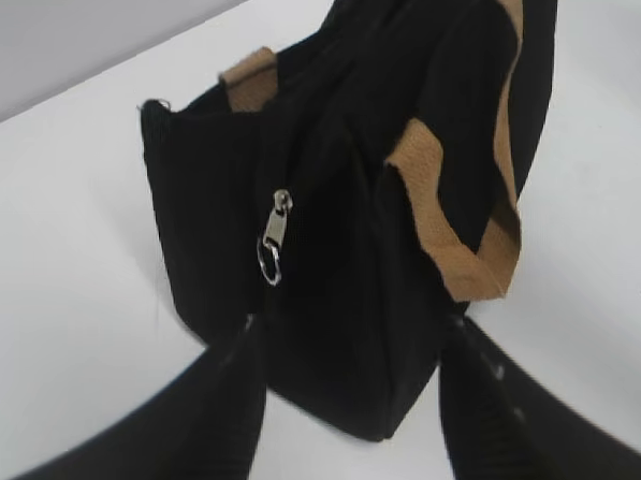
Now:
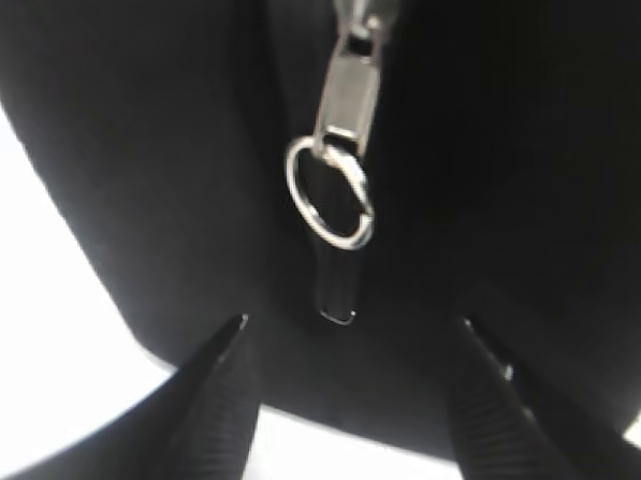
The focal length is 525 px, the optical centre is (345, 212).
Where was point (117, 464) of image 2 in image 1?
on the gripper
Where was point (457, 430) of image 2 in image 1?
on the gripper
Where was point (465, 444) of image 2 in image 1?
on the gripper
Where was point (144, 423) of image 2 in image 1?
on the gripper
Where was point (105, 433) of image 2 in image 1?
on the gripper
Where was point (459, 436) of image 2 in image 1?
on the gripper
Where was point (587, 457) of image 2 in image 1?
on the gripper
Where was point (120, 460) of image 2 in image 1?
on the gripper
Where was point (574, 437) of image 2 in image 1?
on the gripper
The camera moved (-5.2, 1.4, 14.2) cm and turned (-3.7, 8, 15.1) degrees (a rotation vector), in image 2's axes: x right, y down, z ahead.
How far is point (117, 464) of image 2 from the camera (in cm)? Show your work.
In image 1: it moves with the camera, so can't triangulate
Depth by eye ≈ 6.5 cm
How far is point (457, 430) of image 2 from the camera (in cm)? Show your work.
In image 1: it moves with the camera, so can't triangulate
Depth by eye ≈ 10.7 cm
